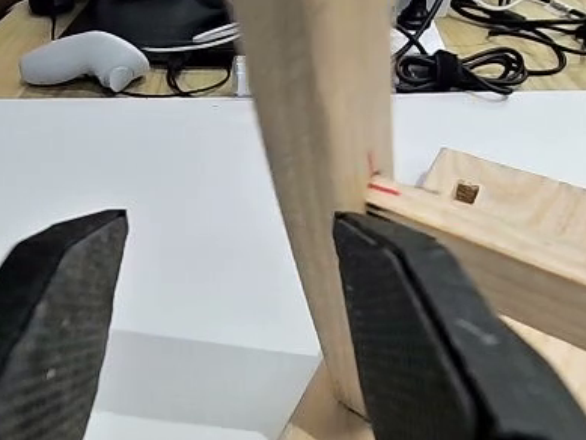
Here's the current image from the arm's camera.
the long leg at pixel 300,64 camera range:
8 cm
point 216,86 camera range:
44 cm
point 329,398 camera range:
21 cm
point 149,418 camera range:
21 cm
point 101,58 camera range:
41 cm
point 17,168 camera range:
33 cm
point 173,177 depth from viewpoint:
33 cm
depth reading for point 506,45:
54 cm
